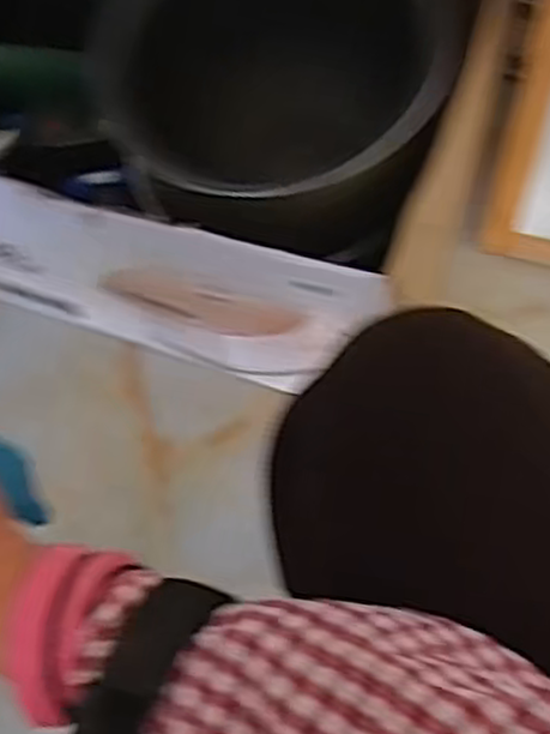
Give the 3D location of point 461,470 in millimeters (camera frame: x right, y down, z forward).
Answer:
(73, 41, 350)

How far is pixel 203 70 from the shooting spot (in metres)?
0.661

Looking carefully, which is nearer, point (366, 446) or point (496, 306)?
point (366, 446)

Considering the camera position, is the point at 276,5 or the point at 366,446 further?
the point at 276,5

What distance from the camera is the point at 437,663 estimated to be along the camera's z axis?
0.866 feet

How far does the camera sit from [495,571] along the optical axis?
1.131 feet

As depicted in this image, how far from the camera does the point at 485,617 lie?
342mm

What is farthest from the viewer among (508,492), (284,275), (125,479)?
(125,479)

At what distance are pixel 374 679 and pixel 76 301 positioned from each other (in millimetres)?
558

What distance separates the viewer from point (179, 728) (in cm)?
27.3

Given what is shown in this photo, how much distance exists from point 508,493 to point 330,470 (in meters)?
0.070

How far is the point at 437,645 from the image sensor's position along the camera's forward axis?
278mm

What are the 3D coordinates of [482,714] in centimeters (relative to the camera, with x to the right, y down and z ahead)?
(5.7, 9.5, 24.1)

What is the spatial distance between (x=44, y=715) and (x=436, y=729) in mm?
132

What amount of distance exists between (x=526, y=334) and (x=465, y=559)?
1.716 feet

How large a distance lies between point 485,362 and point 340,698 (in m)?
0.148

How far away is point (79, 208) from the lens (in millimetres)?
565

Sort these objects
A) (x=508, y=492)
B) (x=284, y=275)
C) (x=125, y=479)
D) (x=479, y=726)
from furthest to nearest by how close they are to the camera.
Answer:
(x=125, y=479), (x=284, y=275), (x=508, y=492), (x=479, y=726)

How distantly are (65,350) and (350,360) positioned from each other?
0.504 meters

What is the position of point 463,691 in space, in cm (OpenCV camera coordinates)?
(5.2, 9.0, 24.7)

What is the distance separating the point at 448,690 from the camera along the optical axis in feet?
0.811

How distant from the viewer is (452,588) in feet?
1.136

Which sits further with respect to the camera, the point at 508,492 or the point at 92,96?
the point at 92,96
